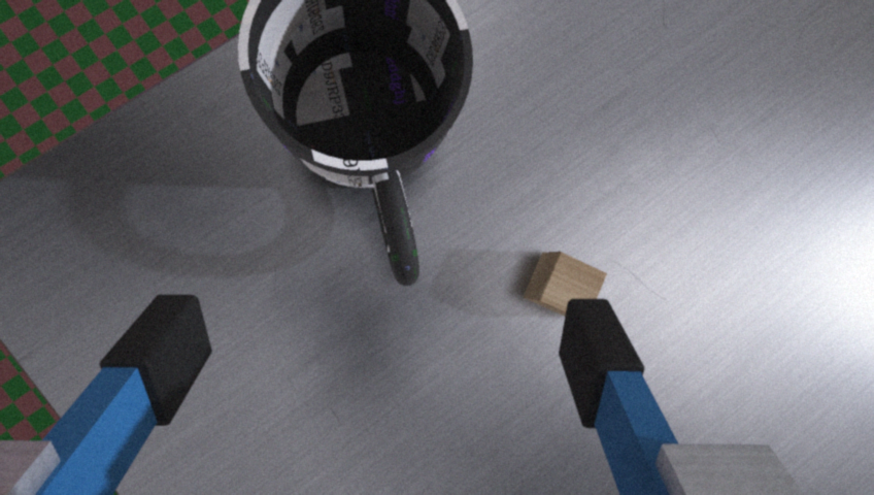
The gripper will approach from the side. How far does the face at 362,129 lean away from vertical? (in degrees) 90
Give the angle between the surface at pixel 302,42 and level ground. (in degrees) 85
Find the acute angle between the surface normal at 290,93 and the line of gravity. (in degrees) 82
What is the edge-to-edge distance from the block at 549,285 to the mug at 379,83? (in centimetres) 5.9
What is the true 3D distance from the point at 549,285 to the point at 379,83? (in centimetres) 12.3
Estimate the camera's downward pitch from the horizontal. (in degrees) 83
